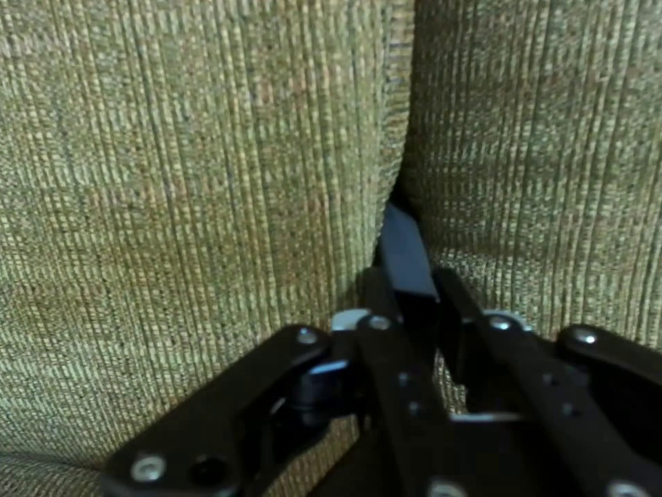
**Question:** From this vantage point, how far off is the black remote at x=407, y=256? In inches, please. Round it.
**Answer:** 7 inches.

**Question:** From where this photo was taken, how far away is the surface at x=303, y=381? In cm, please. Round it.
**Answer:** 11 centimeters.

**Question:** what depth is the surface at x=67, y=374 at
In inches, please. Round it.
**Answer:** 8 inches.

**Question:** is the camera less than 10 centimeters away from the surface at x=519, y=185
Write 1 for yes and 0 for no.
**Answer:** 0

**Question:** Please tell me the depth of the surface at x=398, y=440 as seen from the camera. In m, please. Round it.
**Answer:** 0.08 meters.

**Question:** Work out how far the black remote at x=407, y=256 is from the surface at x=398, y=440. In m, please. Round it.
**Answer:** 0.10 meters.

